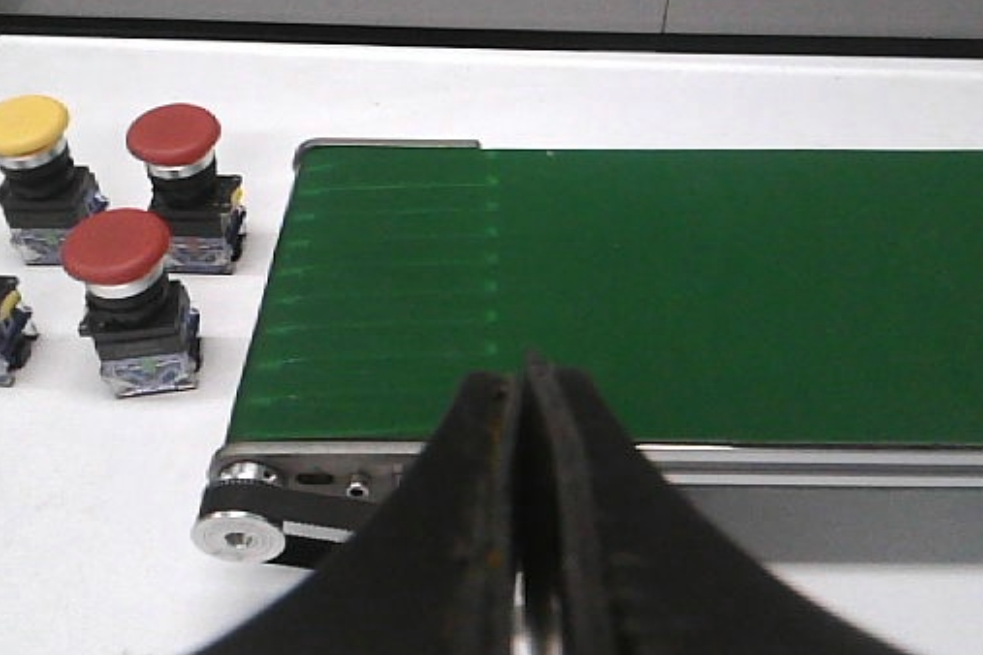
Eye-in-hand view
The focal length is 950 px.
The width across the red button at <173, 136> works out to 3.8 centimeters.
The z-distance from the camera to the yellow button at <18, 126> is 40.3 centimeters.
